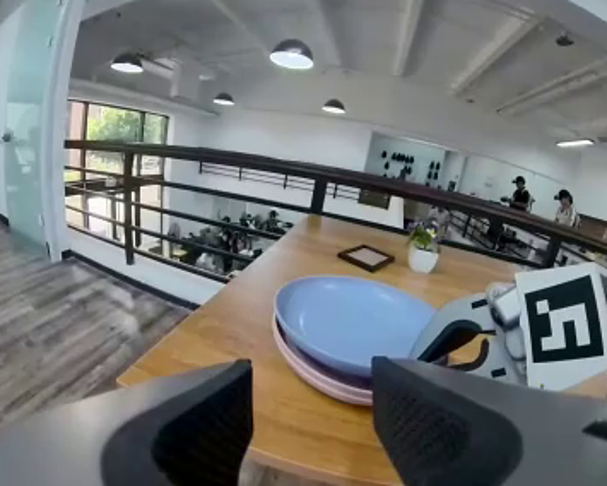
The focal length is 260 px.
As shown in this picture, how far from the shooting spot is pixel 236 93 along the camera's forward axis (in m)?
5.823

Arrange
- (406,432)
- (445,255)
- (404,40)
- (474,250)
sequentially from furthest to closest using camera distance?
(404,40)
(474,250)
(445,255)
(406,432)

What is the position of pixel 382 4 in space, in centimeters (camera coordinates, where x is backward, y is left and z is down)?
(-293.6, -116.5, -360.2)

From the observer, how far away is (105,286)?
5.149 feet

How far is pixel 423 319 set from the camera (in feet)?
1.195

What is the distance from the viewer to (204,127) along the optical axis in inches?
247.29

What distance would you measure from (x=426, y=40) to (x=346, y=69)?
1.987 meters

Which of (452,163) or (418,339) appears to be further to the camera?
(452,163)

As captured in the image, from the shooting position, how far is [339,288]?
419 millimetres

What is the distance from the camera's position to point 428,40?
3.547 m

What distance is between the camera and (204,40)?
404.4 centimetres

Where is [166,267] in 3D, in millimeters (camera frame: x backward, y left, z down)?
(-1769, 1003, 184)

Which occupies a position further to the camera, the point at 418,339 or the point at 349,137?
the point at 349,137

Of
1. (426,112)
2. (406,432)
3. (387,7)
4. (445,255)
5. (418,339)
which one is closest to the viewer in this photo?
(406,432)

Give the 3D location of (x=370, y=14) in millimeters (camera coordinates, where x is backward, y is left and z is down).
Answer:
(-3250, -1055, -3687)

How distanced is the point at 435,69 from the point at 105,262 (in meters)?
6.356

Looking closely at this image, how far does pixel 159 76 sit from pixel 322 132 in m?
3.727

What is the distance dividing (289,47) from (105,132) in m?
4.445

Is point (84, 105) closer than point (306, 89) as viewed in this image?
Yes

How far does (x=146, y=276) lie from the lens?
1673mm

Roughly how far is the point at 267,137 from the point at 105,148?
499.8cm

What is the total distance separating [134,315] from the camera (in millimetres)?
1384

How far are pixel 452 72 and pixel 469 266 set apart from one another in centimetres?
562.9
